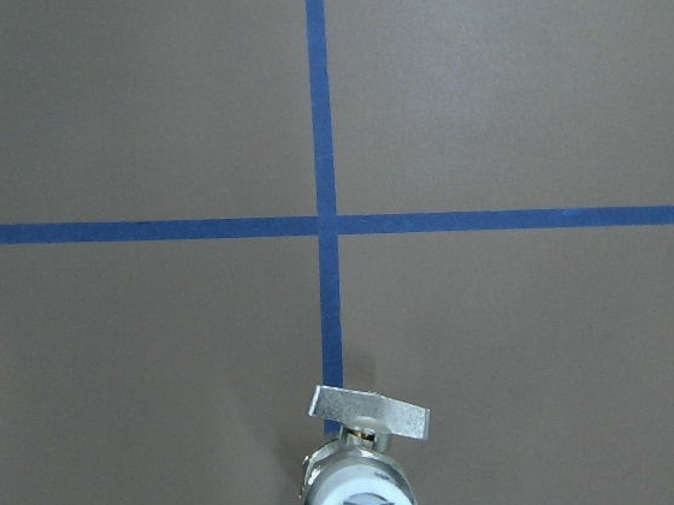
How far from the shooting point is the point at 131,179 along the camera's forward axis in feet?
0.931

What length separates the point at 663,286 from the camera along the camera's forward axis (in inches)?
11.25

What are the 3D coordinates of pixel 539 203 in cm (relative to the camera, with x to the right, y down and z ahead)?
(10.5, -2.5, 29.0)

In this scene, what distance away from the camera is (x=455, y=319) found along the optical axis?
27.9cm

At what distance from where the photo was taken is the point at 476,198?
28.9 cm

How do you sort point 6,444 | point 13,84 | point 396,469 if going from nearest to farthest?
point 396,469 < point 6,444 < point 13,84

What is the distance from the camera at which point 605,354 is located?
0.280 metres

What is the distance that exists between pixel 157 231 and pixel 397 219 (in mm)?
123

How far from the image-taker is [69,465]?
262 millimetres

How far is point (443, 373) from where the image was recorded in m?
0.275

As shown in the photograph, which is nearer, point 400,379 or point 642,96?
point 400,379

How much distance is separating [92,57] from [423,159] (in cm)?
18.3

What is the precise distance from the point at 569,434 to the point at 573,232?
0.101m

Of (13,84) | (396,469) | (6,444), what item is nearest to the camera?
(396,469)

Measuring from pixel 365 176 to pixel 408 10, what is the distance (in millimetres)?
96

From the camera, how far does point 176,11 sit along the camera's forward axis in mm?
298

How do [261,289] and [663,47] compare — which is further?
[663,47]

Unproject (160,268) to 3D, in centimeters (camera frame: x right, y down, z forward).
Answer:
(-8.8, 0.8, 27.7)

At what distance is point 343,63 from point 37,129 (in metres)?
0.163

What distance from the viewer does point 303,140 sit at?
0.952ft

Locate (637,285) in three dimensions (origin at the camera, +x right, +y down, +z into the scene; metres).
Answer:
(0.154, 0.017, 0.285)

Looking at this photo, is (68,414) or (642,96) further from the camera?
(642,96)

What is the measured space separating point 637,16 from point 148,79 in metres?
0.267
